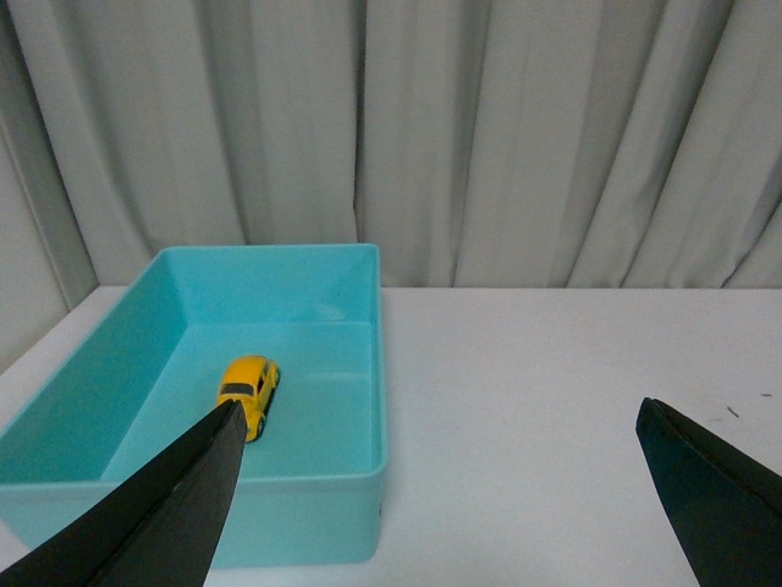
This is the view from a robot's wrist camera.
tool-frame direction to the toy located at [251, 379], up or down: down
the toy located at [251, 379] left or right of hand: left
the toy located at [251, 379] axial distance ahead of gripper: 0.25 meters
